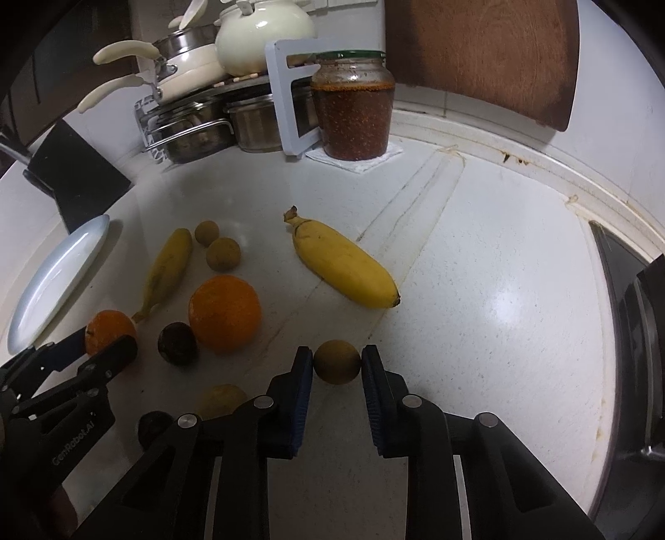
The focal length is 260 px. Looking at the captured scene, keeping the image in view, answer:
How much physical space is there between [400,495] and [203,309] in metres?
0.145

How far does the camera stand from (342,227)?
0.215 metres

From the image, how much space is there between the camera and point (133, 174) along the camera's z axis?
41.2 centimetres

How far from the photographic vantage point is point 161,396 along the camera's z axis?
0.128 meters

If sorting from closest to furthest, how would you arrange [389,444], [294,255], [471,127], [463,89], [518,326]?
[389,444]
[518,326]
[294,255]
[463,89]
[471,127]

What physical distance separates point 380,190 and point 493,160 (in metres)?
0.214

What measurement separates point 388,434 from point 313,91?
0.325m

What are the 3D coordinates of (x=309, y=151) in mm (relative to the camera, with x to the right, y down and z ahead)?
(-37, -186, 318)

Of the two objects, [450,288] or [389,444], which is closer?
[389,444]

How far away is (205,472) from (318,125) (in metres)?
0.384

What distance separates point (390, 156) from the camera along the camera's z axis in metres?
0.303

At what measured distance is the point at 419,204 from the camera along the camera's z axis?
0.232 meters

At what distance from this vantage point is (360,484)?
0.097 metres

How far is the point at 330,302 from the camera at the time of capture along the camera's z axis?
0.549ft

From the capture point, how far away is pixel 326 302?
0.168 m

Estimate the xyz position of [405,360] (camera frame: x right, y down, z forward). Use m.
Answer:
(0.039, 0.043, 0.138)

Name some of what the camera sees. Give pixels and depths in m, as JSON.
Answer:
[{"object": "small round longan", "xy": [337, 362], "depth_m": 0.117}]

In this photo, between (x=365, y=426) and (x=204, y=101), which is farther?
(x=204, y=101)
